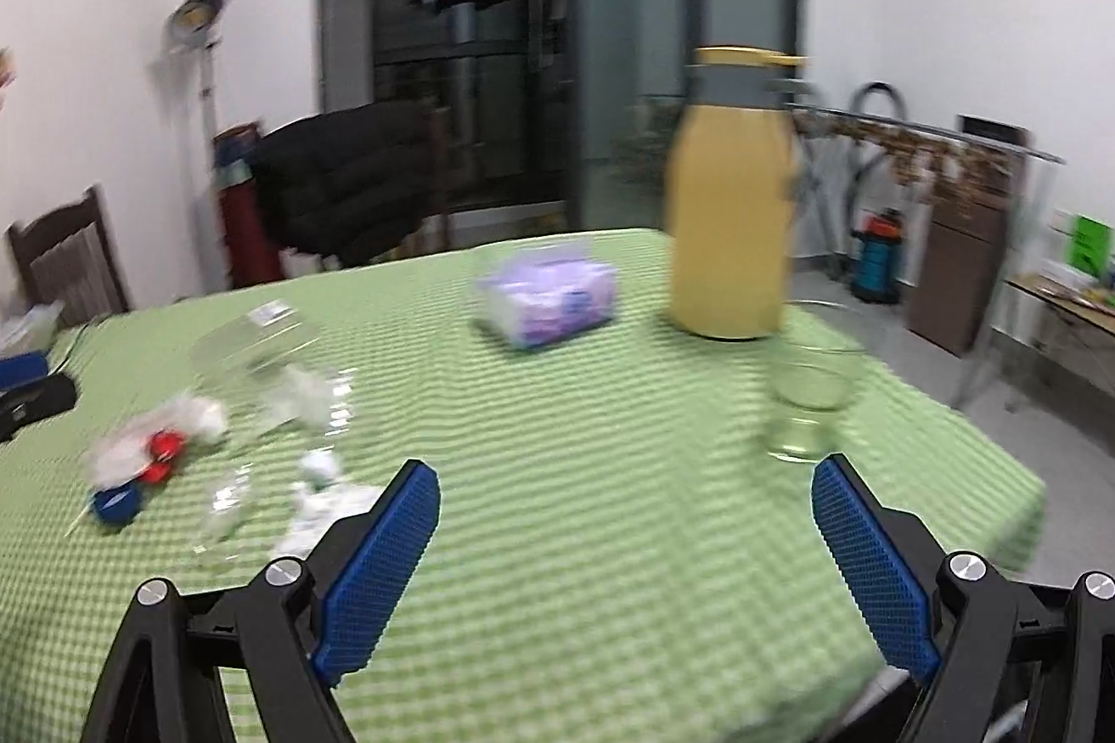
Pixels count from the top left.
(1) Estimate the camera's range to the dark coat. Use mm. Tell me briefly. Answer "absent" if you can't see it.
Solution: The dark coat appears at a camera distance of 1067mm.
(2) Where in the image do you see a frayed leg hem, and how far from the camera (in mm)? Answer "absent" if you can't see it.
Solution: absent
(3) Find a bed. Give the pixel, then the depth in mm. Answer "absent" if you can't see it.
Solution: absent
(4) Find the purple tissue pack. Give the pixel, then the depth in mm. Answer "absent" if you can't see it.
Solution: <545, 301>, 531mm
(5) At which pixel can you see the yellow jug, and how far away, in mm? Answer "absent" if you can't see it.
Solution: <734, 216>, 519mm
